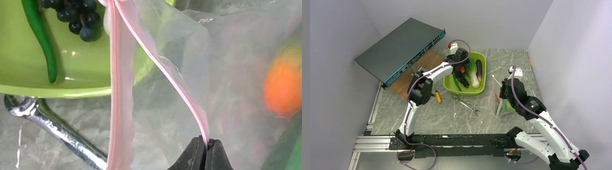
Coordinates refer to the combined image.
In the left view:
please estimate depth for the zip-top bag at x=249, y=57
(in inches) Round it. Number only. 15
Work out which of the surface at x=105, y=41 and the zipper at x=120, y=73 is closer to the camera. zipper at x=120, y=73
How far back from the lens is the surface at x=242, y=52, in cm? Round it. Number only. 37
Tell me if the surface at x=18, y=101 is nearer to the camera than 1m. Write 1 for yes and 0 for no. 1
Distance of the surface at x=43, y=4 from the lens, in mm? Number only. 433
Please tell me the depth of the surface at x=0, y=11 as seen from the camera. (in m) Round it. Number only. 0.48
